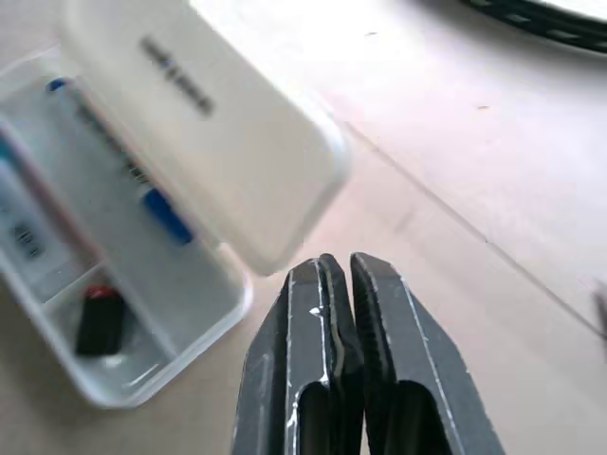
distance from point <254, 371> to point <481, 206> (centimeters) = 19
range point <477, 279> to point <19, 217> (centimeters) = 25
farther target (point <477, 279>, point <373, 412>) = point <477, 279>
